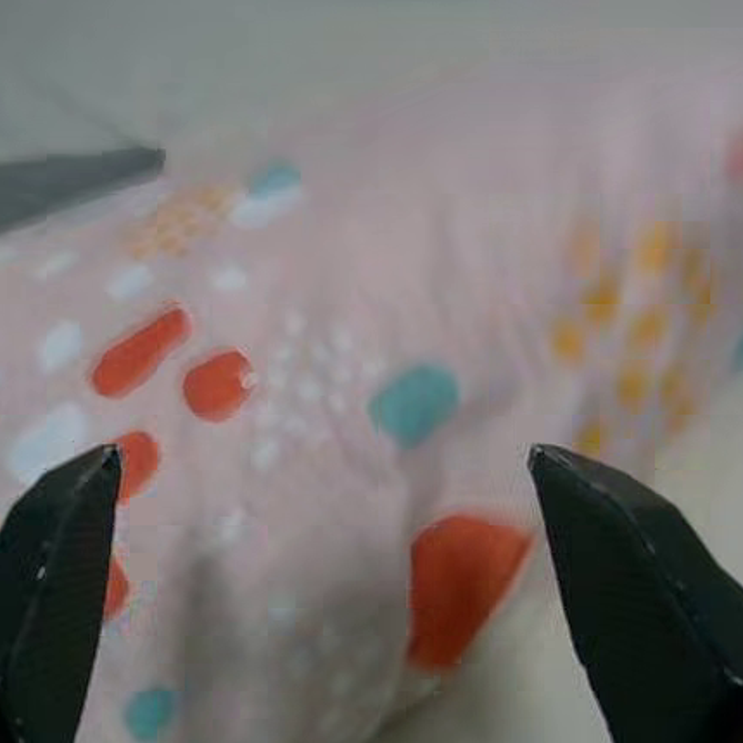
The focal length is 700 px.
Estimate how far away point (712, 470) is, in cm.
30.0
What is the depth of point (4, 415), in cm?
22.7
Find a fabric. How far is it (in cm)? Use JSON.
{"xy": [327, 342], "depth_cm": 22.9}
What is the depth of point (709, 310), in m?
0.289
